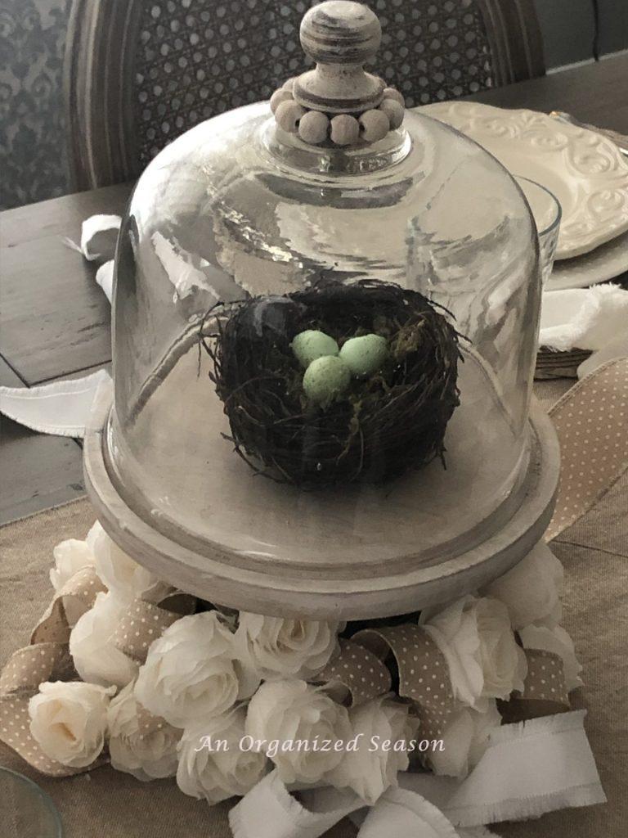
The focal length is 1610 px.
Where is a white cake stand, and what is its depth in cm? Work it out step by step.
Pixel: (328, 529)
Edge pixels: (104, 525), (543, 529)
Size in pixels = √((543 − 104)² + (529 − 525)²) = 439 px
Real size ≈ 24.2 cm
Depth = focal length × real size / size in pixels = 1610 × 24.2 / 439 = 88.8 cm
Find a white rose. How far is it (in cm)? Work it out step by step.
Pixel: (195, 671)
Edge pixels: (146, 709), (234, 638)
Size in pixels = √((234 − 146)² + (709 − 638)²) = 113 px
Real size ≈ 6.2 cm
Depth = focal length × real size / size in pixels = 1610 × 6.2 / 113 = 88.3 cm
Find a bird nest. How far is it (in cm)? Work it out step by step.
Pixel: (352, 418)
Edge pixels: (209, 376), (458, 390)
Size in pixels = √((458 − 209)² + (390 − 376)²) = 249 px
Real size ≈ 14.0 cm
Depth = focal length × real size / size in pixels = 1610 × 14.0 / 249 = 90.5 cm
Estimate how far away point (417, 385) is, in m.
0.892
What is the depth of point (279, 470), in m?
0.902
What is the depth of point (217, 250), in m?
0.969
